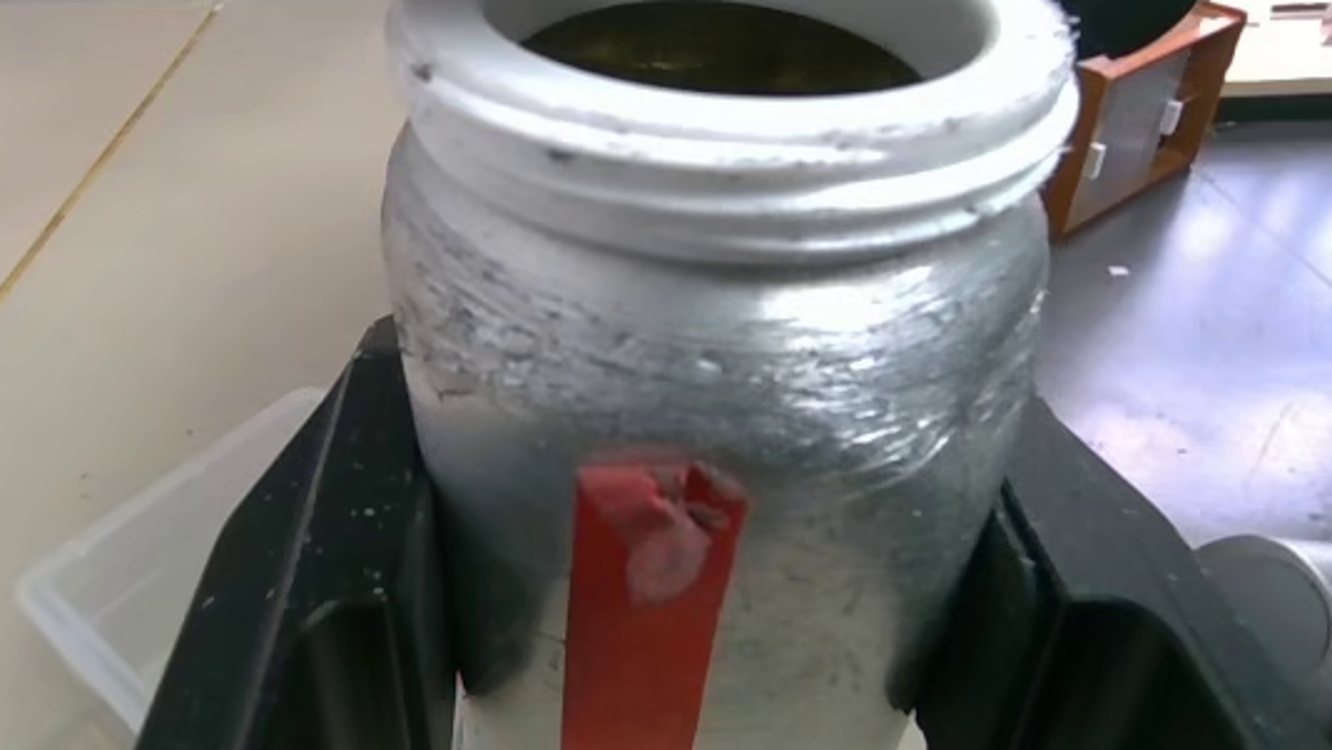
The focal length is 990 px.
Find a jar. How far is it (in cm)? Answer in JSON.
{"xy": [770, 287], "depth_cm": 5.3}
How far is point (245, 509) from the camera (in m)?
0.067
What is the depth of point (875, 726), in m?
0.073
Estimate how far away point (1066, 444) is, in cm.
7.1
